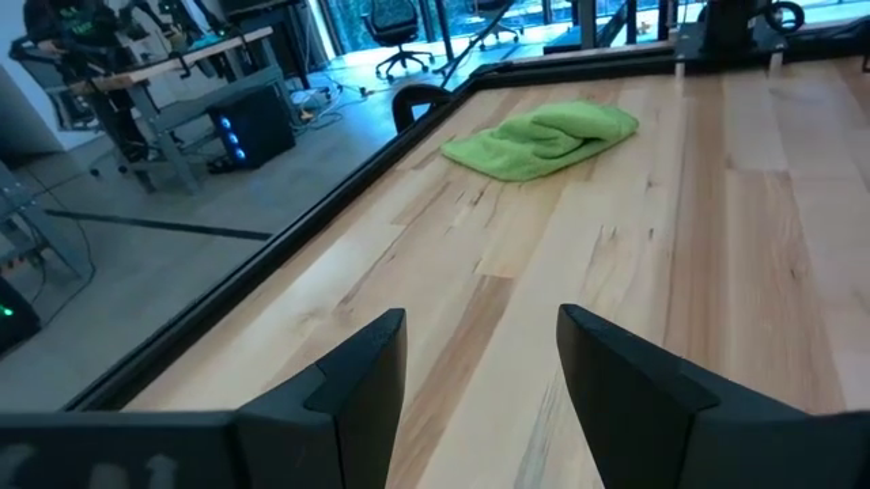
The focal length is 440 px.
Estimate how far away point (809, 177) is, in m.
0.349
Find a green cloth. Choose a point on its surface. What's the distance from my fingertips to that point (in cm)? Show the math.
Where the fingertips would meet: pixel (480, 325), depth ~ 11.0 cm
Green cloth: pixel (545, 140), depth ~ 43.9 cm
Ahead = object depth - fingertip depth = 43.9 - 11.0 = 32.9 cm
Right of the fingertips ~ 9.6 cm
Down from the fingertips ~ -12.7 cm
Total distance = sqrt(ahead**2 + right**2 + down**2) = sqrt(32.9**2 + 9.6**2 + (-12.7)**2) = 36.5 cm
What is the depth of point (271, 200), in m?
2.755
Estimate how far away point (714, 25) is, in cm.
58.0
